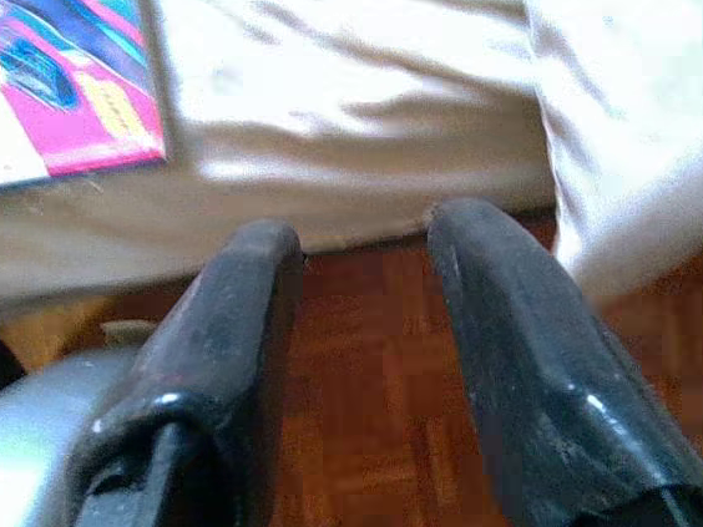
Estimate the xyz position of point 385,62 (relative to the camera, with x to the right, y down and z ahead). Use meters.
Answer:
(0.016, -0.097, 0.241)

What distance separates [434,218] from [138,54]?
20.8 centimetres

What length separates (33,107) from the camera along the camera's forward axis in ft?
0.79

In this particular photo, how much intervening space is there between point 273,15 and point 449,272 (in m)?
0.20

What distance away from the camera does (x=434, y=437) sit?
2.884ft

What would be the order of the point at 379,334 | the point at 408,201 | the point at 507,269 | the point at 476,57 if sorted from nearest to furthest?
the point at 507,269 → the point at 476,57 → the point at 408,201 → the point at 379,334

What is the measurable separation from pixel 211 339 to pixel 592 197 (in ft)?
0.65

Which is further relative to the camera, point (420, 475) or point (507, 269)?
point (420, 475)

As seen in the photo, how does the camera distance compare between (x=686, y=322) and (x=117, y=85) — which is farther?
(x=686, y=322)

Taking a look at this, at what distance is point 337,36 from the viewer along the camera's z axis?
0.24 m

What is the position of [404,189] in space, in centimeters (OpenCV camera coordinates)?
(2.9, -4.0, 27.1)

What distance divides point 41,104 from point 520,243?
25.1cm

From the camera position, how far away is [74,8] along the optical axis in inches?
9.30

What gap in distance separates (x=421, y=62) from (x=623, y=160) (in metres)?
0.10

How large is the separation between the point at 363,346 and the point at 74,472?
808mm

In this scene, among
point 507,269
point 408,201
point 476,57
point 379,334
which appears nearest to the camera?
point 507,269

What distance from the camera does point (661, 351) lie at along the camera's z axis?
0.89 m

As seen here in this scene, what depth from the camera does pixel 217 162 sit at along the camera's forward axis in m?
0.26

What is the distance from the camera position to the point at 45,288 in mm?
280

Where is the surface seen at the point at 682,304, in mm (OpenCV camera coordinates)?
(597, 75, 877)

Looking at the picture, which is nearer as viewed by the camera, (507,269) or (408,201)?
(507,269)

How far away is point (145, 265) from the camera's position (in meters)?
0.28

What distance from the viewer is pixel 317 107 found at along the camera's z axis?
0.814 ft
